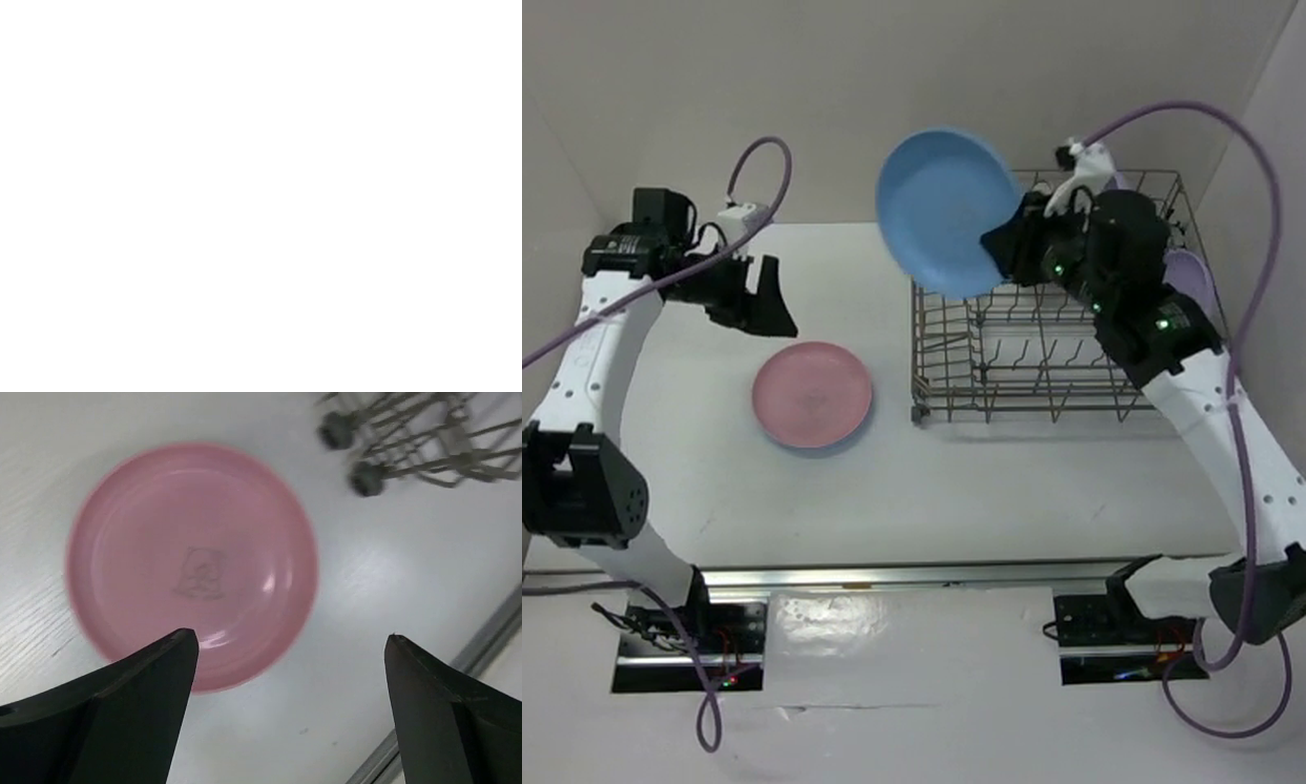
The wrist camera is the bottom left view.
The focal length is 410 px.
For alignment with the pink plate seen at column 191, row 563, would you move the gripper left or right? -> left
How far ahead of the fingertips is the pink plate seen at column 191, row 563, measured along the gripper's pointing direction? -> 155 millimetres
